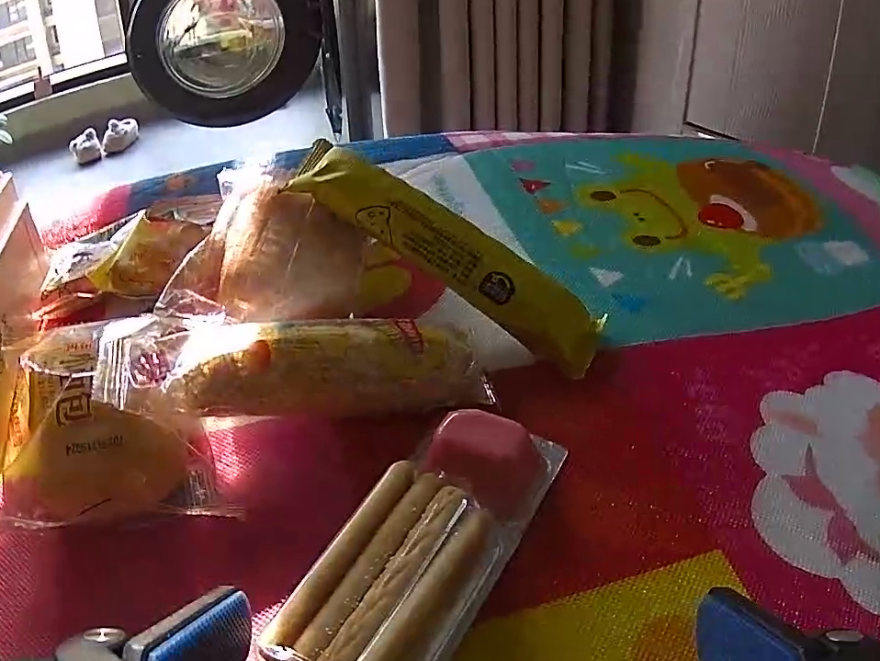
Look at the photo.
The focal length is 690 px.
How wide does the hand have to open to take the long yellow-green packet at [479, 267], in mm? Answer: About 24 mm
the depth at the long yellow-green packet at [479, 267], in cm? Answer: About 24.6 cm
